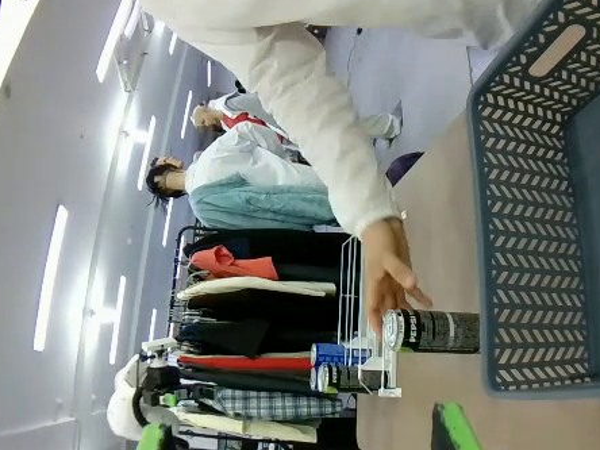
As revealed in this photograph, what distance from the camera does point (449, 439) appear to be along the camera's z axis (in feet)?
0.372

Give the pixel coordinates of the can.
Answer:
(430, 330)

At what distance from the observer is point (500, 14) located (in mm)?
602

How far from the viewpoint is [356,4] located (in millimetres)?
602

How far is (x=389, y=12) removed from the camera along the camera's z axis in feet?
2.037

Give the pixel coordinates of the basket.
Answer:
[531,123]

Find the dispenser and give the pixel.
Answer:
(354,327)

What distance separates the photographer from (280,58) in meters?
0.666
